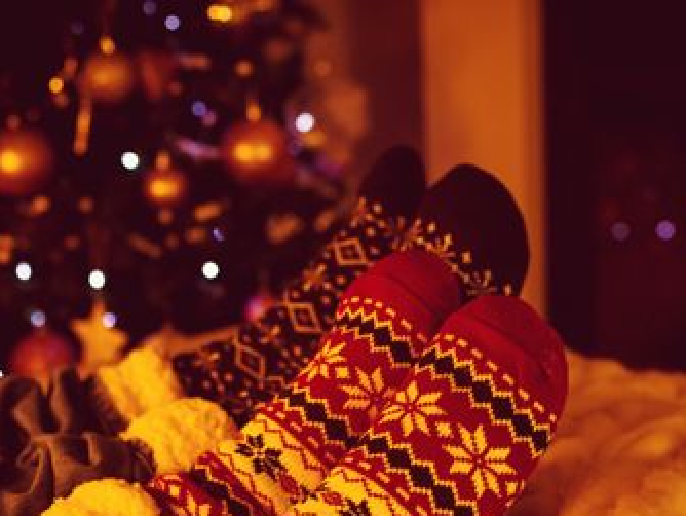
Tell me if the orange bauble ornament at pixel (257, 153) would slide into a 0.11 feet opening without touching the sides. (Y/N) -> N.
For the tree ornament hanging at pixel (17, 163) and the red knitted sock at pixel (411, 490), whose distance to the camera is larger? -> tree ornament hanging
